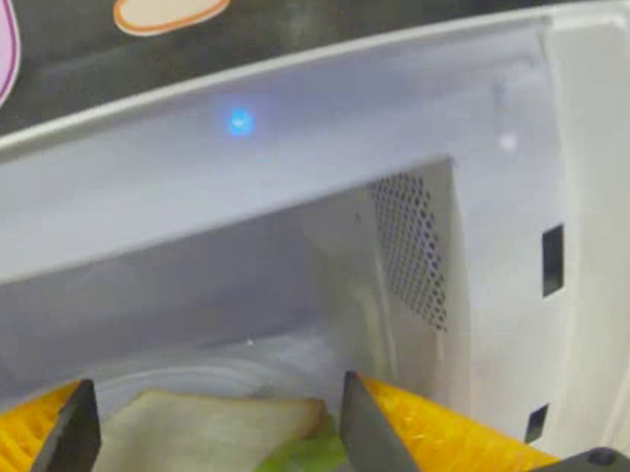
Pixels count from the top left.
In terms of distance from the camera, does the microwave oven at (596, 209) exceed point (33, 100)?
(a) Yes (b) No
b

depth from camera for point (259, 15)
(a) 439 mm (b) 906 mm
a

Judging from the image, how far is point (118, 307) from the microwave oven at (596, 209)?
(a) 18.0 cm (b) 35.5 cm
b

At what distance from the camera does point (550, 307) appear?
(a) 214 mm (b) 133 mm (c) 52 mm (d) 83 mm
b

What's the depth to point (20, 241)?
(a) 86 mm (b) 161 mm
a

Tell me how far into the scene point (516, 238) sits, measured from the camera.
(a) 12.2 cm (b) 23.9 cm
a

